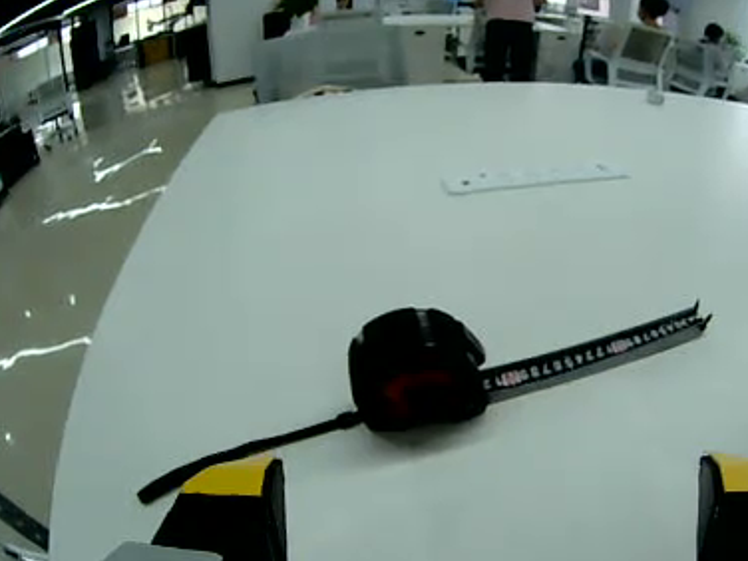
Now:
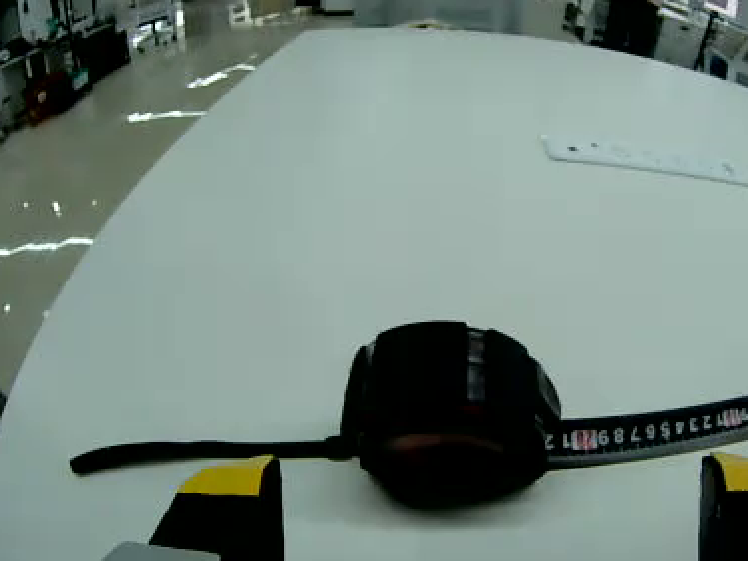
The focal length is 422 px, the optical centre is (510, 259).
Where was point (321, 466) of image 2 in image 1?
[337, 435]
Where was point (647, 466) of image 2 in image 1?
[562, 389]
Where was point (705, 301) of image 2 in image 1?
[587, 273]
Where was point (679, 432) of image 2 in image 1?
[579, 362]
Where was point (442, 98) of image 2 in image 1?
[353, 159]
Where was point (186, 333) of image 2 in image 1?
[206, 376]
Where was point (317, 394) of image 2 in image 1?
[321, 392]
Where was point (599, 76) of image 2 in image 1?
[481, 110]
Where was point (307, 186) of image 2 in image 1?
[266, 251]
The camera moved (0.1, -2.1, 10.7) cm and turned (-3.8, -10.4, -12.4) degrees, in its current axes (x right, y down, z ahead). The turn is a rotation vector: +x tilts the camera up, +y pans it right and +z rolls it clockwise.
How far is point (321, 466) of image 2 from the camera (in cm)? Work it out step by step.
In image 1: (337, 435)
Lens distortion: too large to triangulate
Depth by eye ≈ 17.8 cm
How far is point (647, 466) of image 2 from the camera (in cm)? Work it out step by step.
In image 1: (562, 389)
Lens distortion: too large to triangulate
Depth by eye ≈ 20.3 cm
